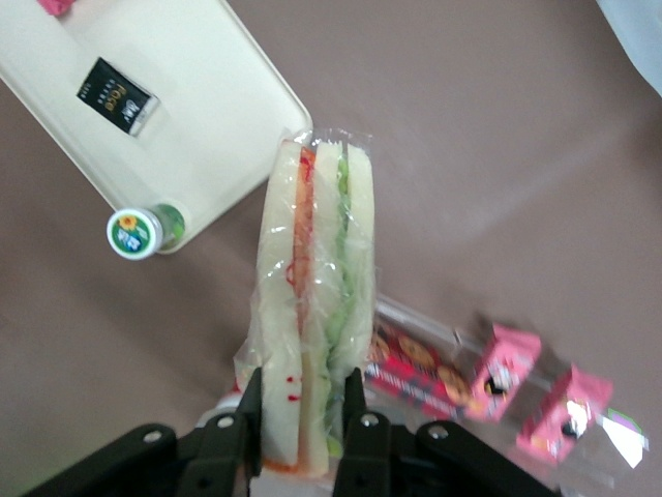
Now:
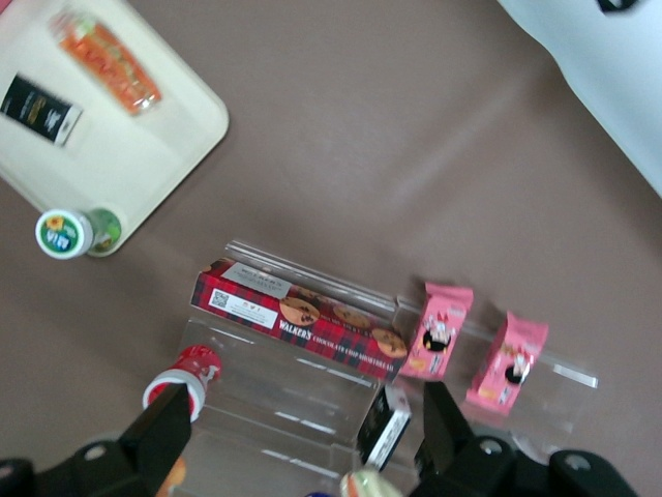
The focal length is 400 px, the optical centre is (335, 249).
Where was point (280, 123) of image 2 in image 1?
[364, 139]
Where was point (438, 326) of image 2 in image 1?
[501, 372]
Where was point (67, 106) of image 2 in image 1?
[146, 96]
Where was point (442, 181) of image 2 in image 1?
[522, 220]
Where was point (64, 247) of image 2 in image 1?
[134, 248]
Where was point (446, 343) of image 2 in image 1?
[507, 390]
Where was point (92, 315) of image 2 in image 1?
[144, 309]
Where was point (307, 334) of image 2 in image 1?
[375, 369]
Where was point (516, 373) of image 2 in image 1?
[573, 427]
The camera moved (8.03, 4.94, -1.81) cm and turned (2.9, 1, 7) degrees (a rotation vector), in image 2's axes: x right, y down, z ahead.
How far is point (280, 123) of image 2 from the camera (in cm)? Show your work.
Match in image 1: (364, 139)
Lens distortion: small
With the camera's turn undone = (364, 139) rotated by (-2.9, -1, -7) degrees = (344, 158)
Disparity in x = 344 − 280 = 64 px
Pixels from centre = 344 − 335 = 9 px
Depth = (focal length × move right − pixels from centre × move ahead) / disparity = (400 × 8.03 − 9 × (-1.81)) / 64 = (3212 − (-16.29)) / 64 = 3228.29 / 64 = 50.4 cm
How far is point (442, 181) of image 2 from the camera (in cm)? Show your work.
Match in image 1: (522, 220)
Lens distortion: small
With the camera's turn undone = (522, 220) rotated by (-2.9, -1, -7) degrees = (509, 219)
Disparity in x = 509 − 442 = 67 px
Pixels from centre = 509 − 335 = 174 px
Depth = (focal length × move right − pixels from centre × move ahead) / disparity = (400 × 8.03 − 174 × (-1.81)) / 67 = (3212 − (-314.94)) / 67 = 3526.94 / 67 = 52.6 cm
